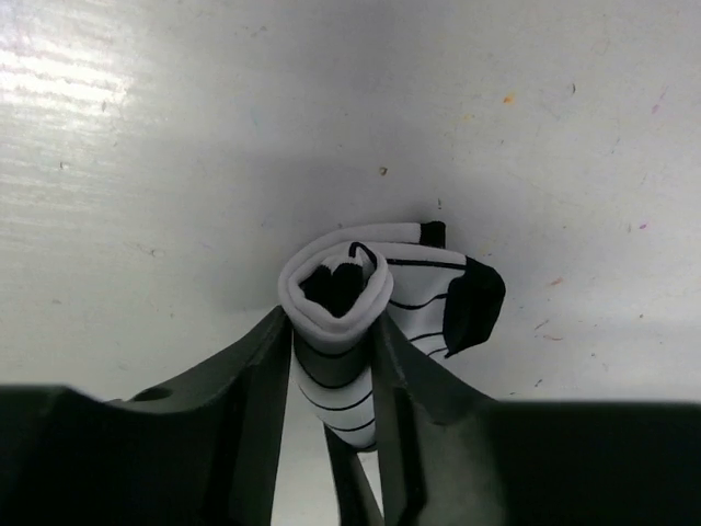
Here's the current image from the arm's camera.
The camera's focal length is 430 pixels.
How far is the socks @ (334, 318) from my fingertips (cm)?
~2cm

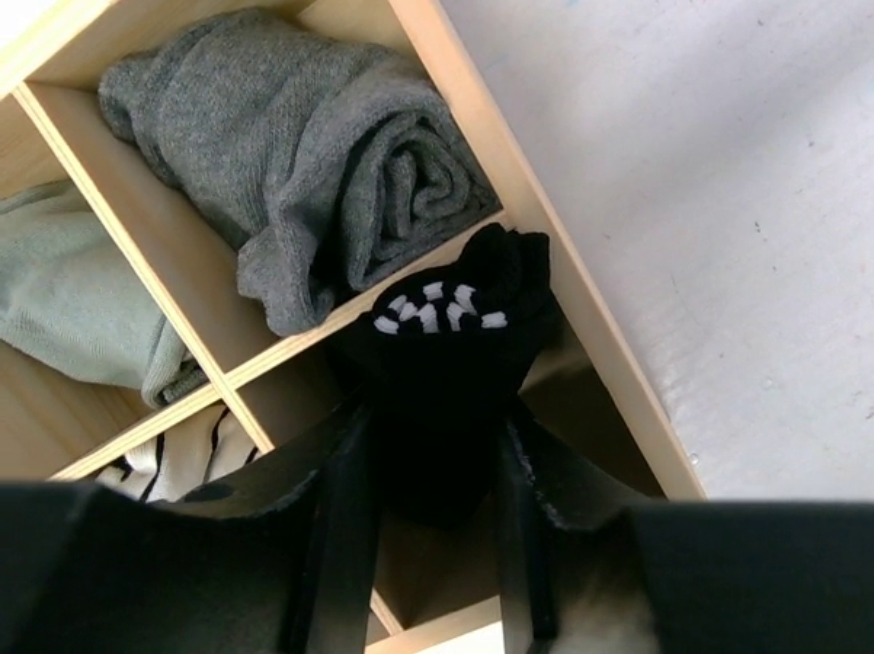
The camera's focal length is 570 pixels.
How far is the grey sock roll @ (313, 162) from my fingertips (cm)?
~7cm

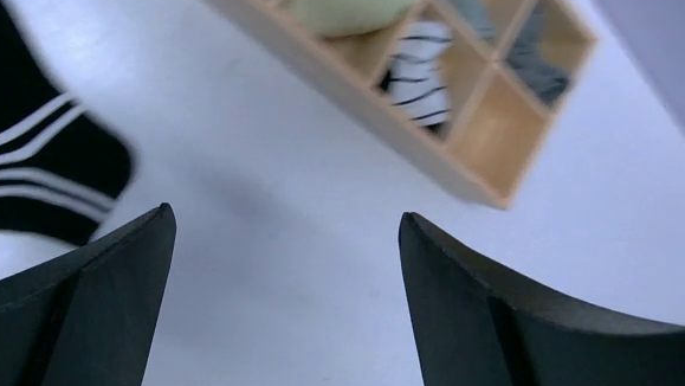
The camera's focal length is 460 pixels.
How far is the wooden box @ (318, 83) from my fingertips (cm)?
~18cm

